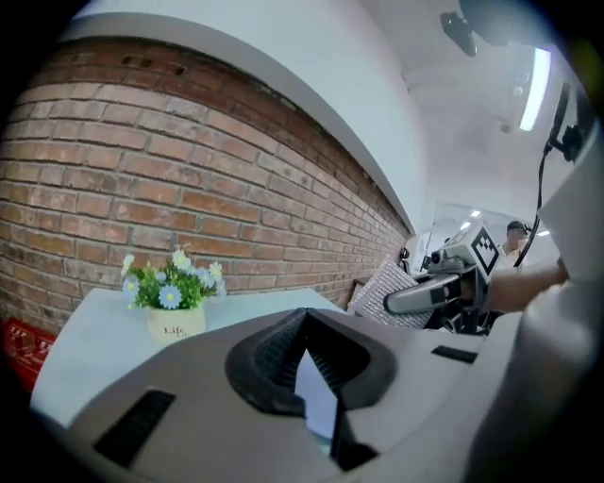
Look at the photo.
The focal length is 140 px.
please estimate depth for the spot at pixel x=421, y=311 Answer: 0.147 metres
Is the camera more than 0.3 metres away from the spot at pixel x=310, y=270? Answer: yes
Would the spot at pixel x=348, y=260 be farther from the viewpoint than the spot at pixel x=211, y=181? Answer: yes
